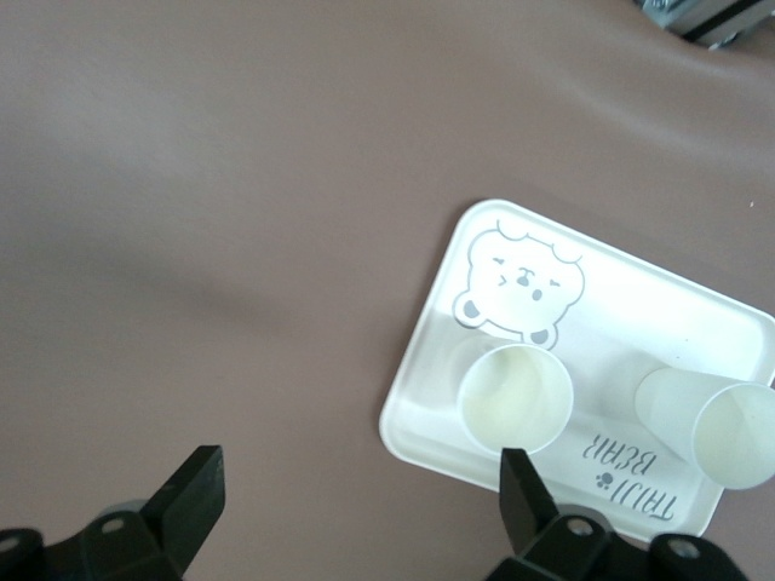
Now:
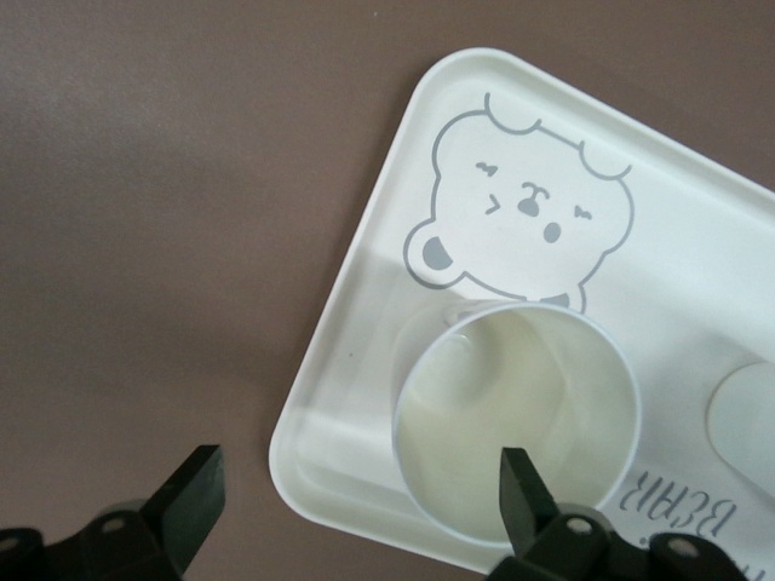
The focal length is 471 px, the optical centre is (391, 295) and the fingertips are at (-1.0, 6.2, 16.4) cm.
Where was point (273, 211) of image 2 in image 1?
[378, 287]
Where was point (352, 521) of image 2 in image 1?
[429, 462]
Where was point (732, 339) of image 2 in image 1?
[648, 353]
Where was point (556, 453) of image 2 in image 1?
[536, 415]
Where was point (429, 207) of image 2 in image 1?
[466, 283]
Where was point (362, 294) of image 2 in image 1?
[430, 333]
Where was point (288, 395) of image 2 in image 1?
[389, 391]
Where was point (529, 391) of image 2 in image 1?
[525, 386]
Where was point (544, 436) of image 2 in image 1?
[533, 410]
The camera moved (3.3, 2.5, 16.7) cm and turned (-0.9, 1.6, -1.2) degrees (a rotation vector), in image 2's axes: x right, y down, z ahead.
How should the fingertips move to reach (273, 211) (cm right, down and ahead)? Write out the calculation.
In image 1: (378, 287)
Lens distortion: small
With the camera's turn undone = (378, 287) rotated by (0.9, -1.6, 1.2) degrees = (365, 279)
Disparity in x = 365 − 273 = 92 px
Pixels from centre = 365 − 391 = -26 px
Depth = (focal length × move right − pixels from centre × move ahead) / disparity = (471 × 3.3 − (-26) × 16.7) / 92 = (1554.3 − (-434.2)) / 92 = 1988.5 / 92 = 21.6 cm
Right of the camera = (x − centre x) × depth / focal length = (273 − 391) × 21.6 / 471 = -5.4 cm
Down from the camera = (y − centre y) × depth / focal length = (211 − 295) × 21.6 / 471 = -3.9 cm
Offset = (right, down, depth) − fingertips = (-5.4, -3.9, 21.6) − (-1.0, 6.2, 16.4) = (-4.4, -10.1, 5.2) cm
If I closed now, would that point be between the fingertips? no
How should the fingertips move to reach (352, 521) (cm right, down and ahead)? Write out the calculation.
In image 1: (429, 462)
Lens distortion: small
With the camera's turn undone = (429, 462) rotated by (0.9, -1.6, 1.2) degrees = (412, 454)
Disparity in y = 454 − 521 = -67 px
Pixels from centre = 454 − 295 = 159 px
Depth = (focal length × move down − pixels from centre × move ahead) / disparity = (471 × 2.5 − 159 × 16.7) / (-67) = (1177.5 − 2655.3) / (-67) = -1477.8 / (-67) = 22.1 cm
Right of the camera = (x − centre x) × depth / focal length = (352 − 391) × 22.1 / 471 = -1.8 cm
Down from the camera = (y − centre y) × depth / focal length = (521 − 295) × 22.1 / 471 = 10.6 cm
Offset = (right, down, depth) − fingertips = (-1.8, 10.6, 22.1) − (-1.0, 6.2, 16.4) = (-0.8, 4.4, 5.7) cm
If I closed now, would that point be between the fingertips? no
